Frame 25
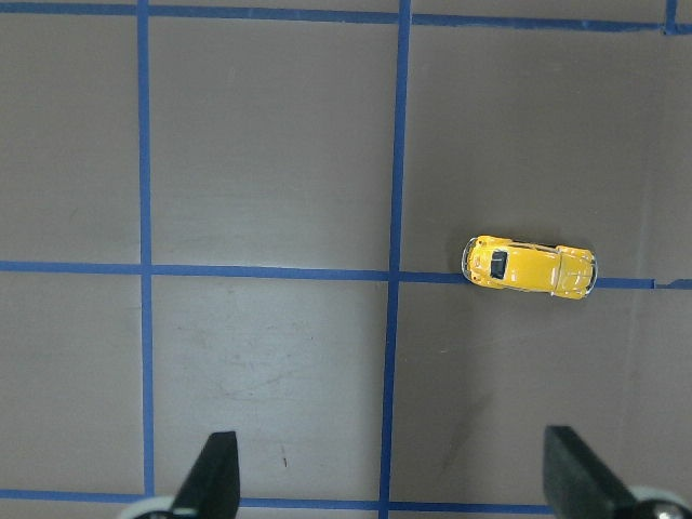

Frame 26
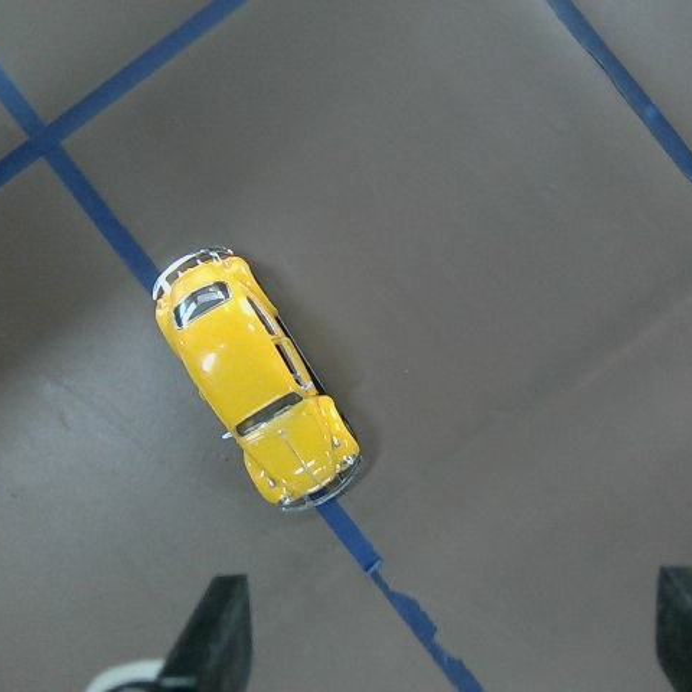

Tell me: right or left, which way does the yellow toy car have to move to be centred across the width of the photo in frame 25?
left
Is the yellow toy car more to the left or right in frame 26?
left
